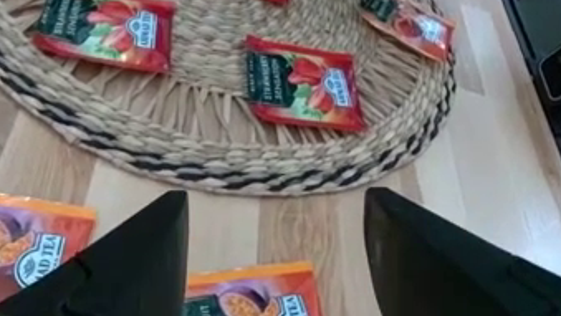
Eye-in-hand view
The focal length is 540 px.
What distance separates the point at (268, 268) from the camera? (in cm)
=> Approximately 26 cm
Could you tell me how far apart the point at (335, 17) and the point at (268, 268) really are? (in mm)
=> Approximately 208 mm
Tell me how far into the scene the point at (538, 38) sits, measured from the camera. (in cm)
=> Approximately 49 cm
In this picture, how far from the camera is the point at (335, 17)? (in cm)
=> Approximately 39 cm
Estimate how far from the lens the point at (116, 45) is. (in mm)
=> Approximately 290 mm
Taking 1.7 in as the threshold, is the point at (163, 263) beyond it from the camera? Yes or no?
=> Yes
